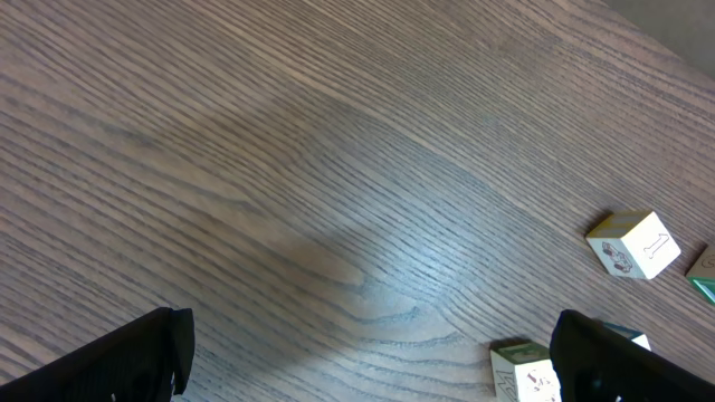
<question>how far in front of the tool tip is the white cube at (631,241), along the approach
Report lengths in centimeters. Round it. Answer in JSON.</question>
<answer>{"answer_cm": 11}</answer>
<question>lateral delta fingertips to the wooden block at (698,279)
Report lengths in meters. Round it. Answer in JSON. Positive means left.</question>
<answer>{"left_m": -0.23}</answer>
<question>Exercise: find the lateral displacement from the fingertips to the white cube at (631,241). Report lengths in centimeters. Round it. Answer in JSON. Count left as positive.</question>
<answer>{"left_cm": -16}</answer>
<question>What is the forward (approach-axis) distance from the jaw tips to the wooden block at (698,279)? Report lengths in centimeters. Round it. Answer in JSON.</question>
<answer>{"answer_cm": 12}</answer>
